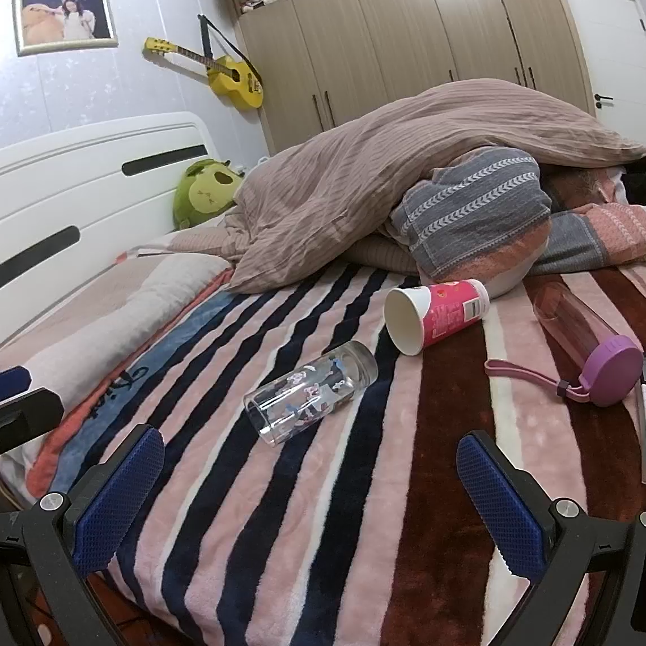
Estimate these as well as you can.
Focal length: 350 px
Would 'it's to the left of the pink paper cup' be a correct hint for locating the purple lid in this photo?

no

Flicking between left and right images of a stereo camera here, which would appear to jump less: the pink paper cup or the purple lid?

the pink paper cup

Does a tool sliding straight from the pink paper cup to the purple lid move toward the image's right edge?

yes

Should the photographer's focus distance for the purple lid be set nearer or farther compared with that for the pink paper cup?

nearer

